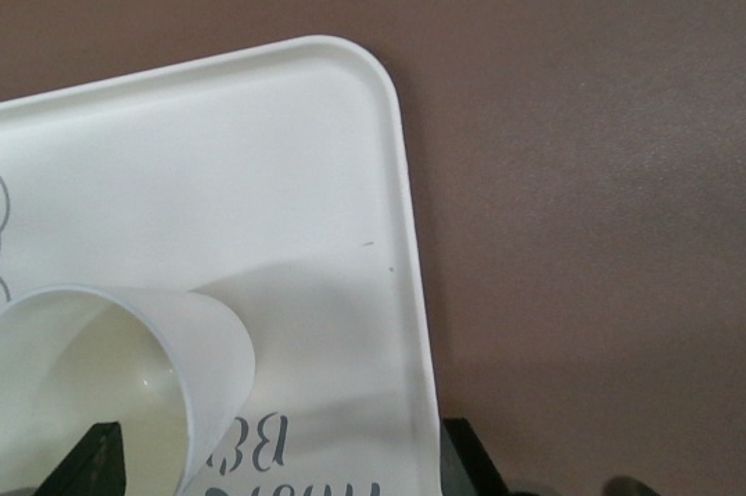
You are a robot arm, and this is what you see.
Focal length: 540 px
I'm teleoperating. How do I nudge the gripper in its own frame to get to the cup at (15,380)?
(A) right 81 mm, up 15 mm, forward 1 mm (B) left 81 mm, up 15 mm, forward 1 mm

(B) left 81 mm, up 15 mm, forward 1 mm

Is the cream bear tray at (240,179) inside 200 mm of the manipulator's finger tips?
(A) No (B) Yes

(B) Yes

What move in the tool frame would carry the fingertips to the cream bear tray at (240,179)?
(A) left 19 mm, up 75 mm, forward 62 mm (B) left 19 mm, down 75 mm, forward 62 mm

(A) left 19 mm, up 75 mm, forward 62 mm

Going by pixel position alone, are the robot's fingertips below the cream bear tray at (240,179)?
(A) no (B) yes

(B) yes

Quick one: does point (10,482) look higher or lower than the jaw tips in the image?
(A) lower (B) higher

(A) lower

